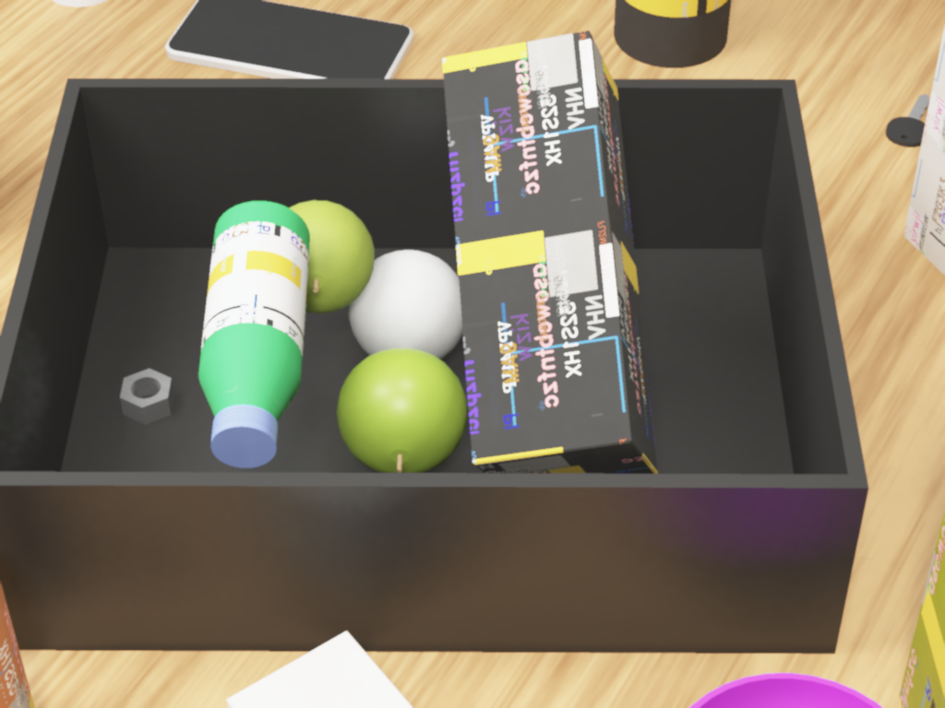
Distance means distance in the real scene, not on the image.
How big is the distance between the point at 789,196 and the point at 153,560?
388mm

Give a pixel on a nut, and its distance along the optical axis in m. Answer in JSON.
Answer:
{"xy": [146, 387], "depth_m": 1.069}

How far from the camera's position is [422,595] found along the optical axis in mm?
920

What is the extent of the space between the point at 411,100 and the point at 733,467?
0.875 ft

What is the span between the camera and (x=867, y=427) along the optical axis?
3.466ft

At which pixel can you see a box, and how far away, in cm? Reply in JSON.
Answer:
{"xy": [546, 262], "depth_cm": 90.7}

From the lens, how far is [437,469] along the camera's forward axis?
1032 millimetres

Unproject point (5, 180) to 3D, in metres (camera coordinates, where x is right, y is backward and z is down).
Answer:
(-0.287, -1.210, -0.107)

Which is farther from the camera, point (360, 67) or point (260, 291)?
point (360, 67)

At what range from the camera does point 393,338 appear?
104.5 cm

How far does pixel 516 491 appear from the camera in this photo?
0.869 meters

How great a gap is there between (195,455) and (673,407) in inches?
10.13

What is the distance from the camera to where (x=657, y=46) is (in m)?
1.278

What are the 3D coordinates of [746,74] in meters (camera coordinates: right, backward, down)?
(0.178, -1.283, -0.183)

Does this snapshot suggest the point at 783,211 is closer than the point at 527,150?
No

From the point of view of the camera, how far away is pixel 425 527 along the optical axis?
88.7 cm

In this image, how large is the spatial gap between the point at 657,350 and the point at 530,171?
0.677ft

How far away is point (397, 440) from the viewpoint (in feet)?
3.239

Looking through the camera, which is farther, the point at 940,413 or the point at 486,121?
the point at 940,413
